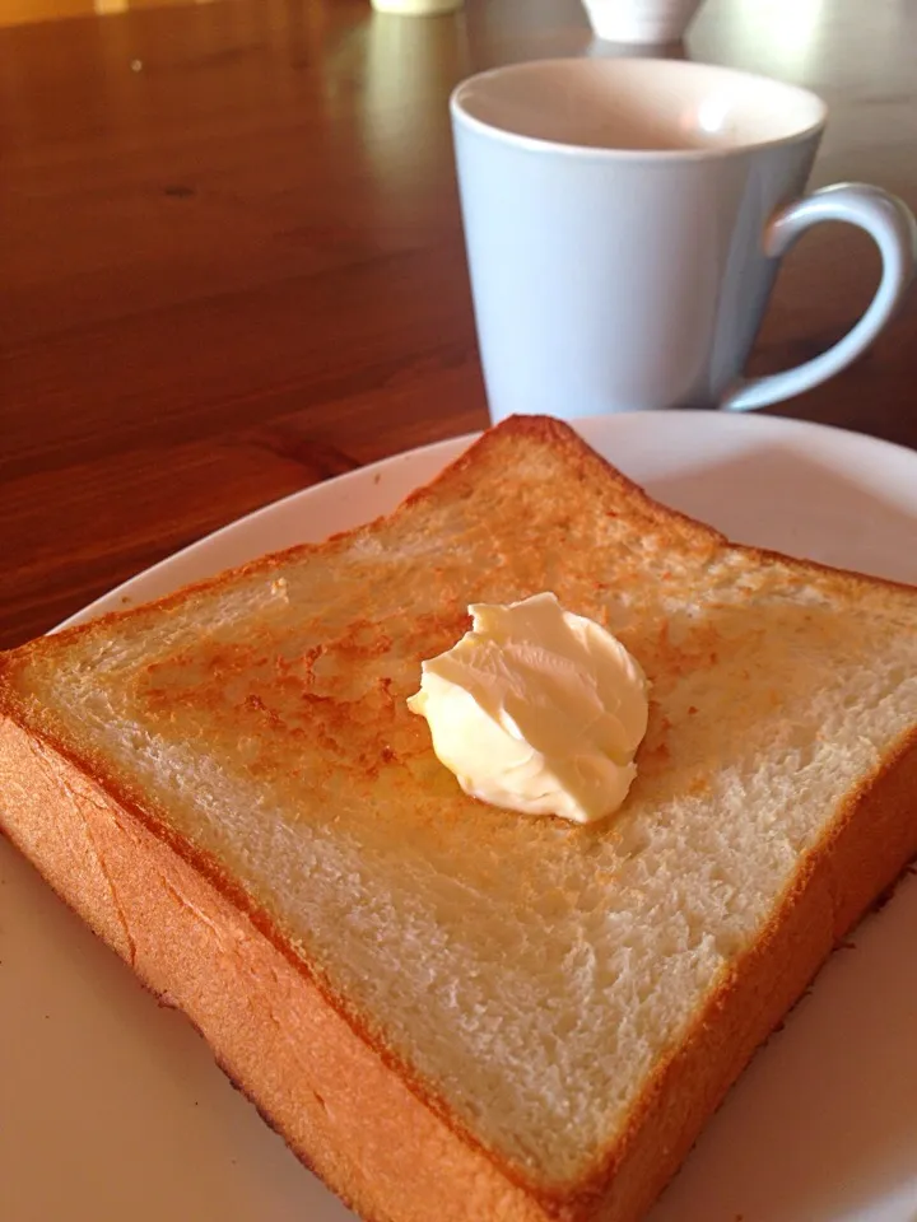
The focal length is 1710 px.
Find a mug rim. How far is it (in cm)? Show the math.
Pixel: (633, 153)
Endpoints: (450, 107), (827, 117)
Size in the image = √((827 − 450)² + (117 − 107)²) = 377 px
Physical size ≈ 8.8 cm
Depth = focal length × physical size / size in the image = 1710 × 8.8 / 377 = 39.9 cm
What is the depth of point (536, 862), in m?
0.327
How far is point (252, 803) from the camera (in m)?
0.337
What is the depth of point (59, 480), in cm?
43.7
